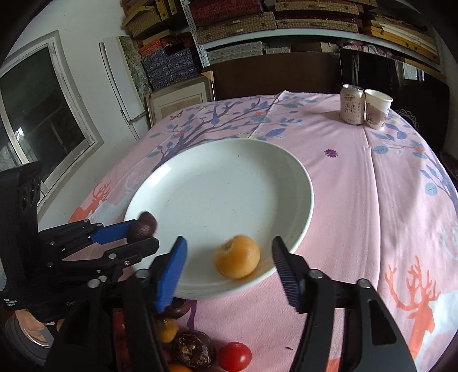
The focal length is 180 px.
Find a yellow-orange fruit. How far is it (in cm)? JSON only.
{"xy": [237, 260], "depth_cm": 14.2}
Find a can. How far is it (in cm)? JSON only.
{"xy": [351, 104], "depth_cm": 29.3}
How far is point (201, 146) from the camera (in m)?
0.311
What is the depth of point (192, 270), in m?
0.183
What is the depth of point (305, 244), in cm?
17.8
